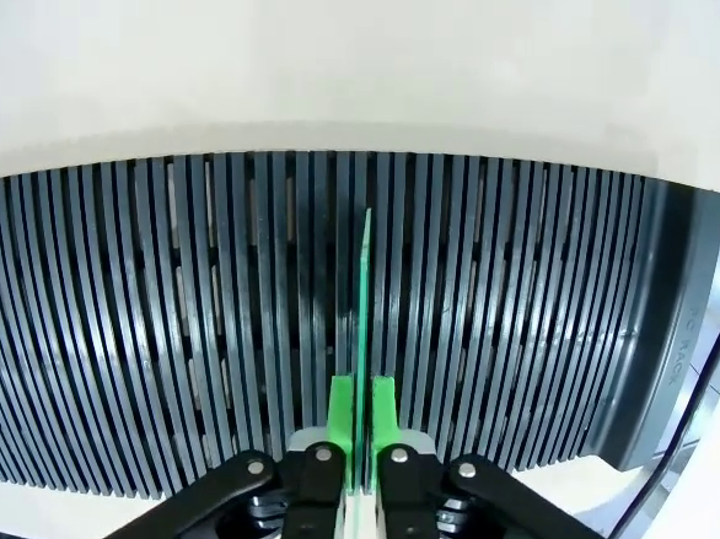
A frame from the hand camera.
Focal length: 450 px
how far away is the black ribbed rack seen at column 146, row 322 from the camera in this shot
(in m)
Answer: 0.176 metres, roughly.
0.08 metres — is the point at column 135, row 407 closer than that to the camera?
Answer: nope
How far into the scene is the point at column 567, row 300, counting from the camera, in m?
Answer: It's 0.202 metres away.
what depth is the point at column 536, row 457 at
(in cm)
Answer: Close to 23.4 centimetres.
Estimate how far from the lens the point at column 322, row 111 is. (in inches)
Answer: I'd say 7.1 inches.
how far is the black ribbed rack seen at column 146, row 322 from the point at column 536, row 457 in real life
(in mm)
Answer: Roughly 226 millimetres.
